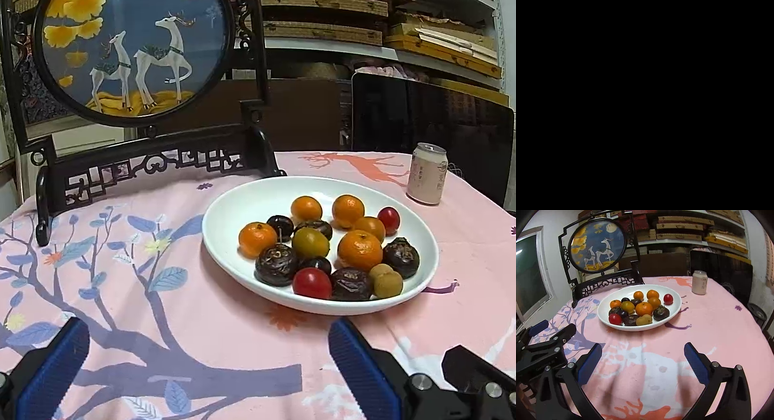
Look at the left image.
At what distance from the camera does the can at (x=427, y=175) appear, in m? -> Maybe 0.420 metres.
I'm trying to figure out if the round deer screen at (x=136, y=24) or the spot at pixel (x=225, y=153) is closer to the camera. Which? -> The round deer screen at (x=136, y=24) sits closer.
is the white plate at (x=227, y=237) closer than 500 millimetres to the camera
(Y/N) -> Y.
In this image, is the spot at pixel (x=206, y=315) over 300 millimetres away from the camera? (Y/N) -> N.
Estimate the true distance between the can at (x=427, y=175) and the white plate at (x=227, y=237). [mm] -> ~337 millimetres
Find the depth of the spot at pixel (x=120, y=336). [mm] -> 201 millimetres.
